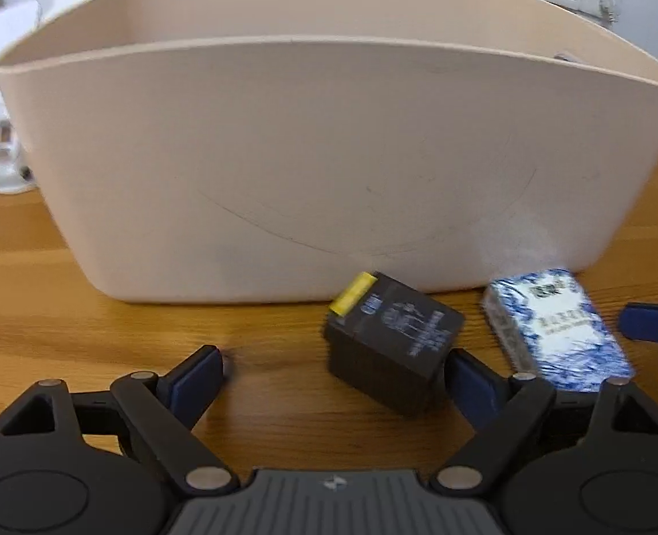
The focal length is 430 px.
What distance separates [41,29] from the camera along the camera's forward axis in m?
0.134

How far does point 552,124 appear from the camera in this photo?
0.386 ft

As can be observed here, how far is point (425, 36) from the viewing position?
0.277 m

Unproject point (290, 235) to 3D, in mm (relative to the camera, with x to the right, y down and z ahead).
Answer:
(-13, -11, 146)

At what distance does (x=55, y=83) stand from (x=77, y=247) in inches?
3.02

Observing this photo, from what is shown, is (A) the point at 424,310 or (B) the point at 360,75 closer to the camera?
(B) the point at 360,75

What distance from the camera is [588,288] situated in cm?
20.3

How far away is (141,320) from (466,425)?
0.145 metres

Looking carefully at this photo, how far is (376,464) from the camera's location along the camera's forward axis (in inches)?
5.51

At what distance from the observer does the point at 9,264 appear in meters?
0.197

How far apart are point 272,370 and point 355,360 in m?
0.037

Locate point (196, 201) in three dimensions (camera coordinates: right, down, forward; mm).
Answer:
(-42, -21, 131)

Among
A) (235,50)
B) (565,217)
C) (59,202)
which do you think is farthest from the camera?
(565,217)

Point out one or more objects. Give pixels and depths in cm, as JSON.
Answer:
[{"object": "yellow label", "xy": [353, 295], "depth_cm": 15.4}, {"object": "large beige bin", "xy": [311, 135], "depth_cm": 11.4}, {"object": "blue-and-white tissue pack", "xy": [554, 325], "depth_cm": 15.8}]

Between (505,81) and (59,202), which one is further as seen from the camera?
(59,202)

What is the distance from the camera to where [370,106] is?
10.8 cm

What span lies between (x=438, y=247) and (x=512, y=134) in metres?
0.053

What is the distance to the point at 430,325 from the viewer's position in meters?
0.145
